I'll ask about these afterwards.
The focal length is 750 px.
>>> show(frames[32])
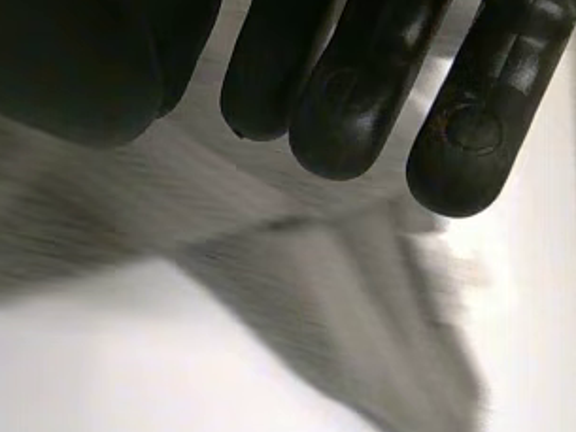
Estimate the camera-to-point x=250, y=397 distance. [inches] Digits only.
10.5

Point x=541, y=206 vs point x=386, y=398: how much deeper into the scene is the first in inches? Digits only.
10.3

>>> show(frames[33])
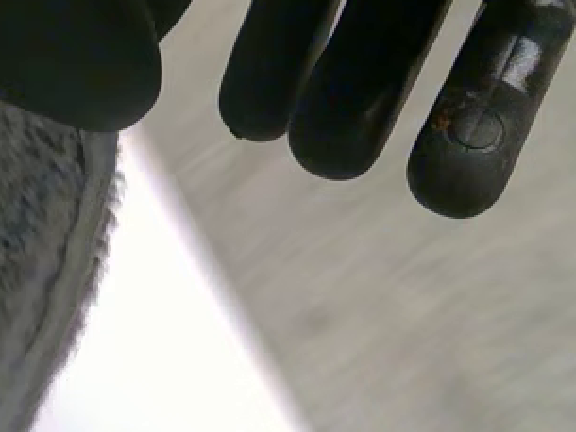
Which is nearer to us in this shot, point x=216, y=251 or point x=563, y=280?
point x=563, y=280

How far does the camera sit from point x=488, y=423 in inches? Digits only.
26.6

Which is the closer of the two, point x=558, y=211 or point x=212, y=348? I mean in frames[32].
point x=212, y=348

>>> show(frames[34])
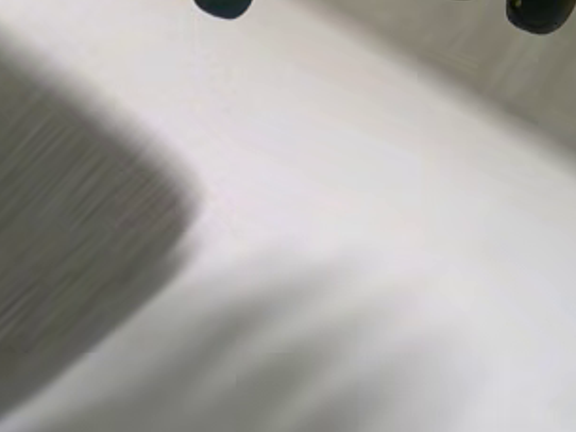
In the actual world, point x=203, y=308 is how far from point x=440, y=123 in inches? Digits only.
14.1

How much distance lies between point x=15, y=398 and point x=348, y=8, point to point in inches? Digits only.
23.2

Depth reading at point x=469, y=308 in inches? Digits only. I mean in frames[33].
26.7

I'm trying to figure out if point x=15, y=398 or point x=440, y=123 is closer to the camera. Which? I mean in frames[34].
point x=15, y=398

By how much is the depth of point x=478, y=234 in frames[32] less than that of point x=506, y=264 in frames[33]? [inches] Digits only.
7.4

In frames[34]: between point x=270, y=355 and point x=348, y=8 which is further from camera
point x=348, y=8

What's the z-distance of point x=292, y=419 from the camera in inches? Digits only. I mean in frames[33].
29.2

